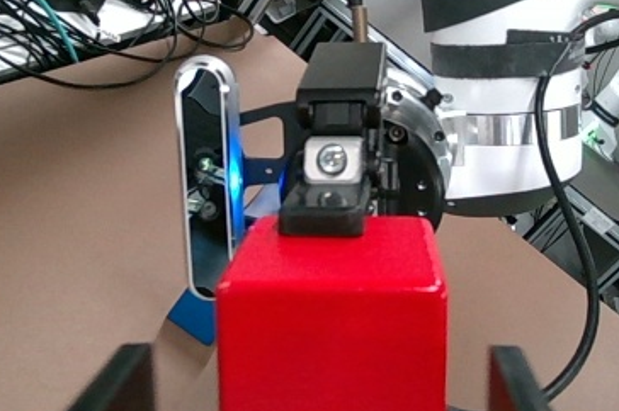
**What is the distance that the fingertips are from the red block? Reply in plain English.**
Approximately 3.0 centimetres.

